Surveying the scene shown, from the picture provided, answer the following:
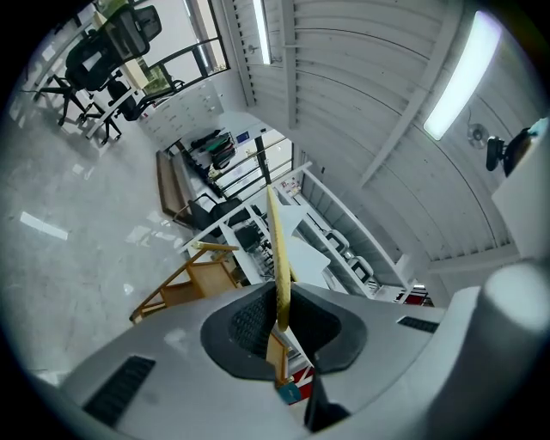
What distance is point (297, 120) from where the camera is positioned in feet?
7.73

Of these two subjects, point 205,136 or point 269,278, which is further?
point 205,136

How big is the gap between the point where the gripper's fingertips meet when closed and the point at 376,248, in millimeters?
1531

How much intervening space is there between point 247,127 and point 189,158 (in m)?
2.05

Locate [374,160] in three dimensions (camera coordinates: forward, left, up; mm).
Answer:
(1423, -1287, 799)

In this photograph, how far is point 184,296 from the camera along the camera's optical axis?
53.9cm

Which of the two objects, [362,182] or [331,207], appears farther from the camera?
[362,182]

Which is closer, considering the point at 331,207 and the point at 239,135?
the point at 331,207

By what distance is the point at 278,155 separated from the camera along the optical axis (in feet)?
20.04

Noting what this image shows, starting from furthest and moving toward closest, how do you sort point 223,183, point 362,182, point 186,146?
point 223,183 > point 186,146 > point 362,182

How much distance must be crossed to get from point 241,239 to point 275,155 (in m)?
5.51

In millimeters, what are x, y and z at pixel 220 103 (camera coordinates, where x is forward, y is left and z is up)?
(2365, 1383, 2805)

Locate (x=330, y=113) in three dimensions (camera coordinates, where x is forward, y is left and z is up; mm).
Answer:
(1649, -834, 1704)

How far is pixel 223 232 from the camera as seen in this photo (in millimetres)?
1363

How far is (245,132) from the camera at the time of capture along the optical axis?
3.79 metres

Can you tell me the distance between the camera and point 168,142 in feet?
7.54

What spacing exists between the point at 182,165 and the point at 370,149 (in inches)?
151.21

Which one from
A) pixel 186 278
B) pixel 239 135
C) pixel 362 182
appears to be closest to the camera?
pixel 186 278

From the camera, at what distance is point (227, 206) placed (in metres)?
1.94

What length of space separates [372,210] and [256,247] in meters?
1.91

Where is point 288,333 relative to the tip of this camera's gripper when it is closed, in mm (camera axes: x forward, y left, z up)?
(890, -90, -1027)

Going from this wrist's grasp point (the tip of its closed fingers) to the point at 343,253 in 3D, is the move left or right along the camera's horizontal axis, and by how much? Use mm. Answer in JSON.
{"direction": "right", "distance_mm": 720}

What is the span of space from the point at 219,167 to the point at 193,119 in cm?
165.0

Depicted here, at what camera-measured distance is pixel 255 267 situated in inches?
59.78

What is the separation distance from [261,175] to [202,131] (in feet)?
12.55

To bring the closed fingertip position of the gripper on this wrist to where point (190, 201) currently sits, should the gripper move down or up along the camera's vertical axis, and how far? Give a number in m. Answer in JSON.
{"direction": "up", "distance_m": 0.296}

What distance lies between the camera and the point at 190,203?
151.0cm
